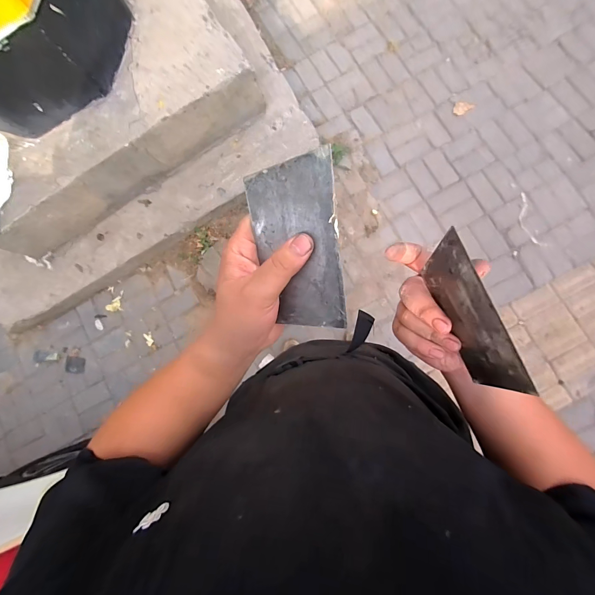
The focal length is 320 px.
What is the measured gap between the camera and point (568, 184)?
1415mm

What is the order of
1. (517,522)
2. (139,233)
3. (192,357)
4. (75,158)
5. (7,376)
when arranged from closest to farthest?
(517,522)
(192,357)
(75,158)
(139,233)
(7,376)

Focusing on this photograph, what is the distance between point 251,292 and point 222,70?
132.4cm

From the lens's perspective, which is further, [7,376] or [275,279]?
[7,376]

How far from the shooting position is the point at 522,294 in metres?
1.40

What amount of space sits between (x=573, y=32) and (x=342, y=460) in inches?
90.36

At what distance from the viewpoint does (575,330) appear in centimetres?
135.2

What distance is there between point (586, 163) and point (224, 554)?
1972mm

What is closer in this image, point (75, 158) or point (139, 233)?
point (75, 158)

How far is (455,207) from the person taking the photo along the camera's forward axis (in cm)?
145.2

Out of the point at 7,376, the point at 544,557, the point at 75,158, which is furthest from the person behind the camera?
the point at 7,376

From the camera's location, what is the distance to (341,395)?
347 millimetres

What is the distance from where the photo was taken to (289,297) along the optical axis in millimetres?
280

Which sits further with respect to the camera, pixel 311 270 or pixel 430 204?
pixel 430 204

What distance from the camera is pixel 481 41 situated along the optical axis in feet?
5.18

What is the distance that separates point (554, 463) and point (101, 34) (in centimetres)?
166.4

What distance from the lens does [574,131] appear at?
144.3 cm

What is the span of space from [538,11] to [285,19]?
1.25 metres

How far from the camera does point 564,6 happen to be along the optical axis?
61.05 inches

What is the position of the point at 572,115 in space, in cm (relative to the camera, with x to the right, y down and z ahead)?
(126.1, -83.6, 146.0)

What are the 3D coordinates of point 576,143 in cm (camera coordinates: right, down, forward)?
(126.0, -69.5, 143.6)

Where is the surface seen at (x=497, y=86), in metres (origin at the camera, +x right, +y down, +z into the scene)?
(0.972, -1.022, 1.541)

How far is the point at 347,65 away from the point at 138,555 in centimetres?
199.7
